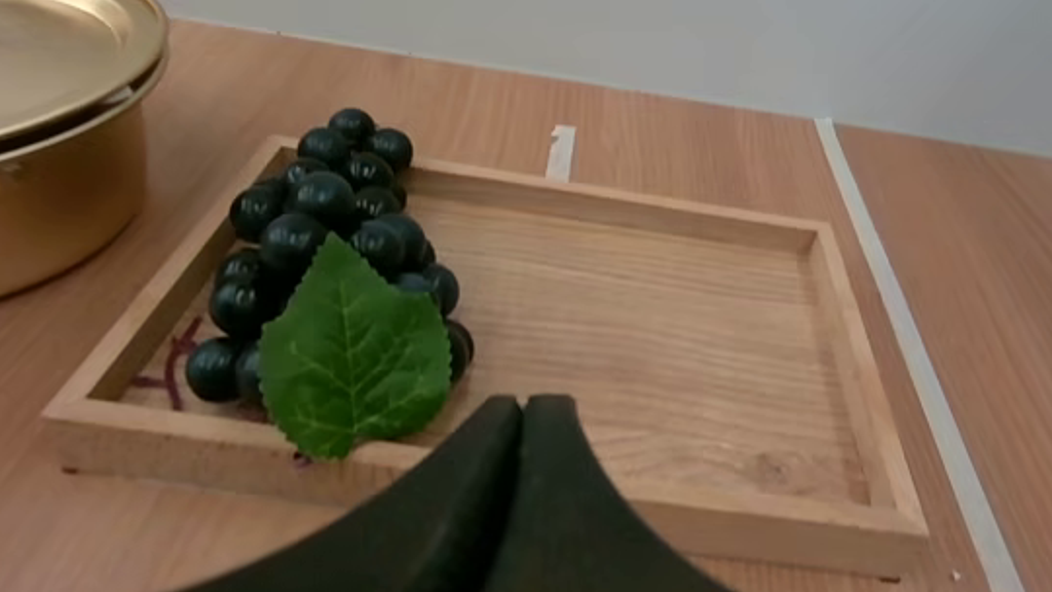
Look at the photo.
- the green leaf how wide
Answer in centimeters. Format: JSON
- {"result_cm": 5.3}
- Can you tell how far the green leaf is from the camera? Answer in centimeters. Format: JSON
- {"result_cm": 21.7}
